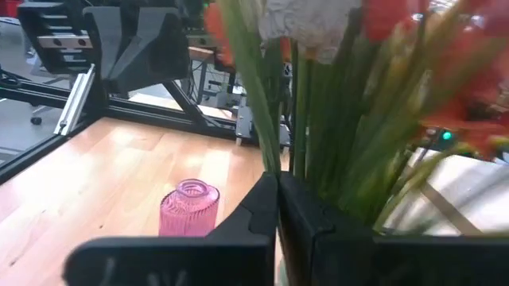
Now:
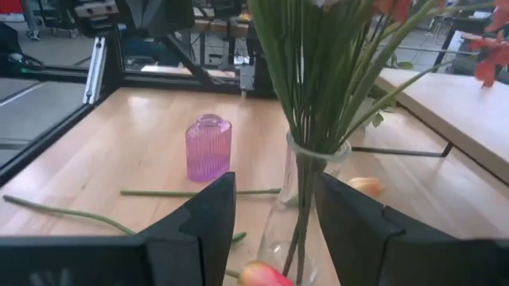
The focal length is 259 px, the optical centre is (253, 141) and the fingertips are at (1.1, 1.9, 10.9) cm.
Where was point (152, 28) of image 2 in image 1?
[124, 80]
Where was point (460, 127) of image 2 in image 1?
out of view
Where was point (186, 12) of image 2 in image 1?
[178, 60]
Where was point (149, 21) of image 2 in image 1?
[121, 71]
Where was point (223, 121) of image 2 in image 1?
[208, 191]
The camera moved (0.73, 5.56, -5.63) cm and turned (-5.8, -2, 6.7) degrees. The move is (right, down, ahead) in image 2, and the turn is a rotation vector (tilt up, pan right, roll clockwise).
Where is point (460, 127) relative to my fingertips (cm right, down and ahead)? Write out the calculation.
Match in image 1: out of view, so can't triangulate
Depth by eye ≈ 21.7 cm
Right of the camera ≈ 17.6 cm
Down from the camera ≈ -1.2 cm
From the fingertips = (right, down, depth) - fingertips = (17.6, -1.2, 21.7) - (1.1, 1.9, 10.9) = (16.5, -3.1, 10.8) cm
If I closed now, would that point be between the fingertips? no
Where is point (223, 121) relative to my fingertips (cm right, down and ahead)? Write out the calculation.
Match in image 1: (208, 191)
Lens distortion: small
Without the rotation = (208, 191) rotated by (5.8, 2, -6.7) degrees = (222, 168)
Shift in y = 168 - 121 = 47 px
Pixels from centre = 168 - 141 = 27 px
Depth = (focal length · move down - pixels from centre · move ahead) / shift = (259 · 5.56 - 27 · (-5.63)) / 47 = (1440.04 - (-152.01)) / 47 = 1592.05 / 47 = 33.9 cm
Right of the camera = (x - centre x) · depth / focal length = (223 - 253) · 33.9 / 259 = -3.9 cm
Down from the camera = (y - centre y) · depth / focal length = (121 - 141) · 33.9 / 259 = -2.6 cm
From the fingertips = (right, down, depth) - fingertips = (-3.9, -2.6, 33.9) - (1.1, 1.9, 10.9) = (-5.0, -4.5, 23.0) cm
If I closed now, would that point be between the fingertips? no
